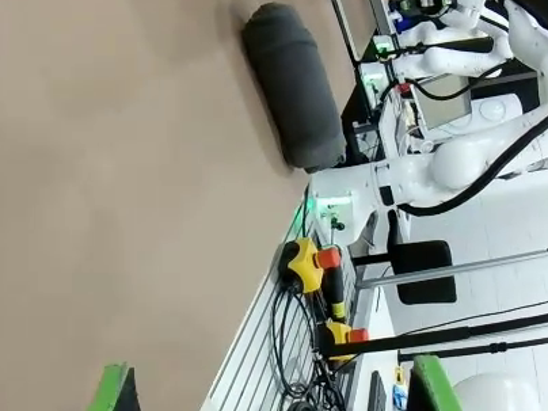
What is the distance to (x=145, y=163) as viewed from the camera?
1.129 ft

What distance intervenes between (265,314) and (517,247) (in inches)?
128.44

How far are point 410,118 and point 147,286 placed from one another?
3123 millimetres

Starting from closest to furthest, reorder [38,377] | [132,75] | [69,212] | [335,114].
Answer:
[38,377], [69,212], [132,75], [335,114]

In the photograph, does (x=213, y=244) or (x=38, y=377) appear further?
(x=213, y=244)

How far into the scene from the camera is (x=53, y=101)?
26.8cm

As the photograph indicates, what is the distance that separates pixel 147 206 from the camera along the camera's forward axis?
0.336 metres

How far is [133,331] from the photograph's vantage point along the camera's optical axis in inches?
11.71

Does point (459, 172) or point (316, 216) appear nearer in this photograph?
point (459, 172)

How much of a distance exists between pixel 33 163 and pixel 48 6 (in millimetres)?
108

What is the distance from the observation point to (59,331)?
24.1 centimetres

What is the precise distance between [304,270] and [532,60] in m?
0.738

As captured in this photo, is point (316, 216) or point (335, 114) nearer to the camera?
point (335, 114)

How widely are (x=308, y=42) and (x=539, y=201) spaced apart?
12.984ft

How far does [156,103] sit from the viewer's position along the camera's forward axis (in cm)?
37.1

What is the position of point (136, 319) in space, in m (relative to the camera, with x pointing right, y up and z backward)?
(-0.089, -0.073, -0.301)

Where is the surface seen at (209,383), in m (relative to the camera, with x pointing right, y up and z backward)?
(-0.050, -0.137, -0.361)

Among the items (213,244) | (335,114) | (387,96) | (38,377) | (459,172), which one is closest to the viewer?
(38,377)

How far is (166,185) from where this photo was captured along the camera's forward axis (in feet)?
1.196

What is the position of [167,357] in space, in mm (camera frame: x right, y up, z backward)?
(-74, -105, -323)

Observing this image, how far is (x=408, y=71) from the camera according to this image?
2080 mm

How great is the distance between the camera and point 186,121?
407 millimetres

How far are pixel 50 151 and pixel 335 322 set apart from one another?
0.859 m
